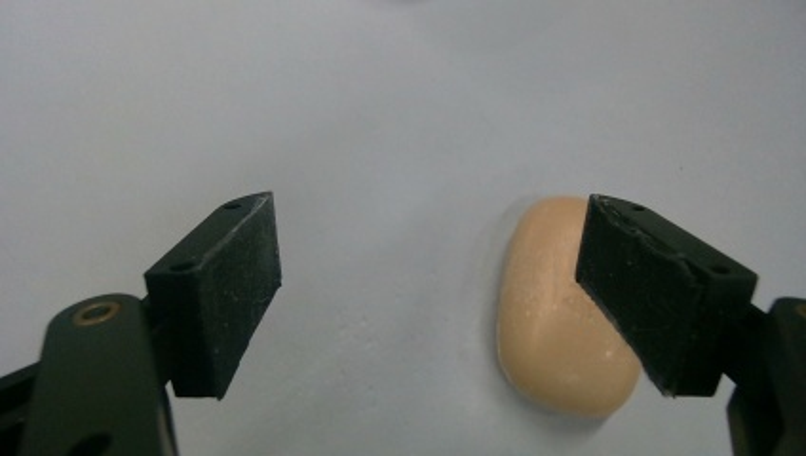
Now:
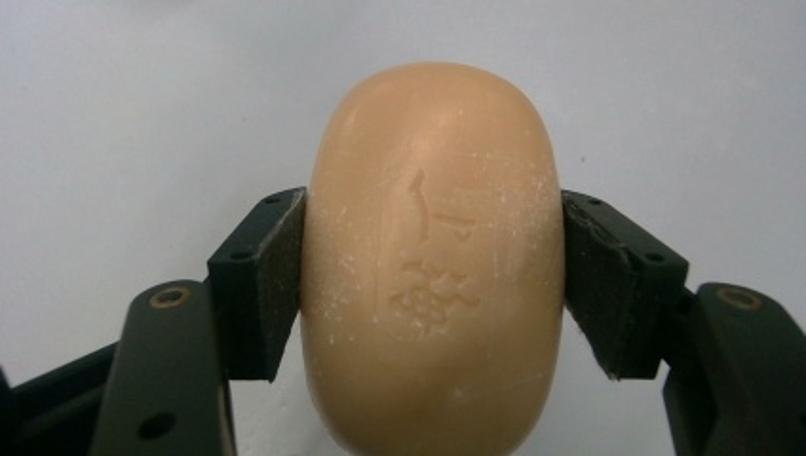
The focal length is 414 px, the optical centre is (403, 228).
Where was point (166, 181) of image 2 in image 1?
[370, 101]
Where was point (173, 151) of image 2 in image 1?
[379, 85]
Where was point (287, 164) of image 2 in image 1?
[463, 114]
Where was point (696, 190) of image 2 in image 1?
[769, 209]
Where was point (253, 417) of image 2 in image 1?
[409, 273]
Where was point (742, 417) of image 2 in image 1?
on the gripper
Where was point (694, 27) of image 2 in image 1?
[768, 107]
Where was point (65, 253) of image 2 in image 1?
[284, 126]
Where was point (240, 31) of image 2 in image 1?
[440, 28]
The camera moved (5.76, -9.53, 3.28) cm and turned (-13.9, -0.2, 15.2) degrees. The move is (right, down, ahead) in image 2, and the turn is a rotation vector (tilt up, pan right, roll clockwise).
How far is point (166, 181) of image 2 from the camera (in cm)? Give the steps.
Same point in image 1: (370, 101)
Lens distortion: small
Without the rotation = (370, 101) rotated by (13.9, 0.2, -15.2) degrees = (318, -4)
Parallax in y = -4 − 181 = -185 px
Pixels from centre = -4 − 228 = -232 px
Depth = (focal length × move down − pixels from centre × move ahead) ÷ parallax = (414 × (-9.53) − (-232) × 3.28) ÷ (-185) = (-3945.42 − (-760.96)) ÷ (-185) = -3184.46 ÷ (-185) = 17.2 cm
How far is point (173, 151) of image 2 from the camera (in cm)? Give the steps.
Same point in image 1: (379, 85)
Lens distortion: small
Without the rotation = (379, 85) rotated by (13.9, 0.2, -15.2) degrees = (322, -26)
Parallax in y = -26 − 151 = -177 px
Pixels from centre = -26 − 228 = -254 px
Depth = (focal length × move down − pixels from centre × move ahead) ÷ parallax = (414 × (-9.53) − (-254) × 3.28) ÷ (-177) = (-3945.42 − (-833.12)) ÷ (-177) = -3112.3 ÷ (-177) = 17.6 cm
